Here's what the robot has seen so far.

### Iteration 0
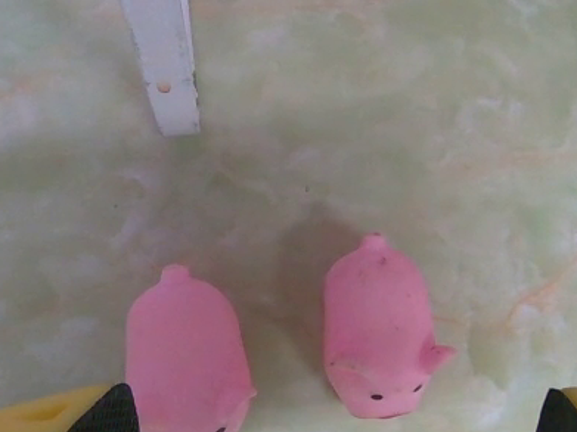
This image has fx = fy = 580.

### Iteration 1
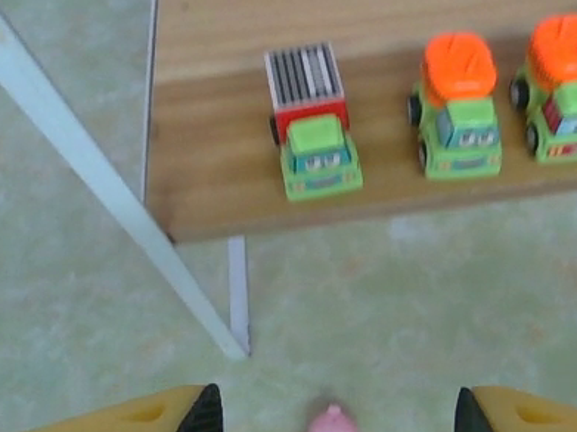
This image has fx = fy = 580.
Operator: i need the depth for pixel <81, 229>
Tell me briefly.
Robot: Maybe 428 mm.
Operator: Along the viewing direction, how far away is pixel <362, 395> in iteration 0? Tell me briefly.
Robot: Close to 151 mm.
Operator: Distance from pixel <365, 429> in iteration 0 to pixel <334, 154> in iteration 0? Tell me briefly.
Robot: Looks like 84 mm.
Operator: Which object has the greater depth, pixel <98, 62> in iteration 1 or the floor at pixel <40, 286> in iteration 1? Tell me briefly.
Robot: I'd go with pixel <98, 62> in iteration 1.
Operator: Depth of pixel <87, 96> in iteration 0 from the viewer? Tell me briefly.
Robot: Pixel <87, 96> in iteration 0 sits about 183 mm away.
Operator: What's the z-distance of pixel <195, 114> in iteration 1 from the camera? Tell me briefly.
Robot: 257 mm from the camera.
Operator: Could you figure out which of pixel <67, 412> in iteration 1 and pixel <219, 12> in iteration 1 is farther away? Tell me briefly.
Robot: Pixel <67, 412> in iteration 1, I'd say.
